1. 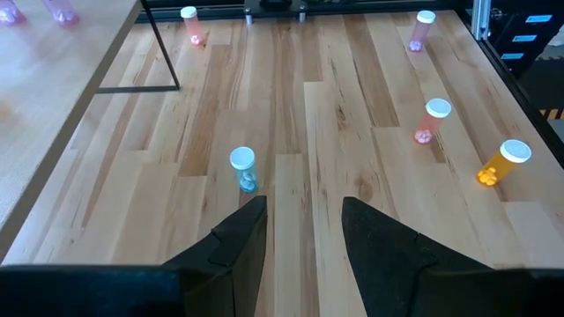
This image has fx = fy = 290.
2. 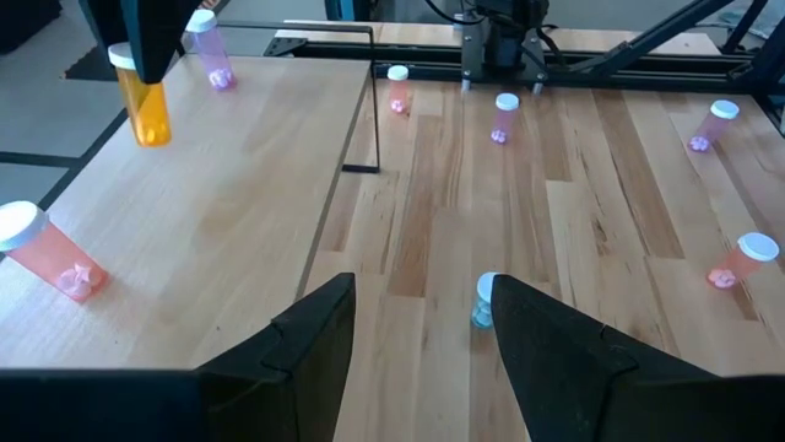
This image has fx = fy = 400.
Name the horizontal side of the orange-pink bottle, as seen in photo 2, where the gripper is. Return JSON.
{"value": "right"}
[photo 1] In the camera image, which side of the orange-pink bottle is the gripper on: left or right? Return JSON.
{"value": "left"}
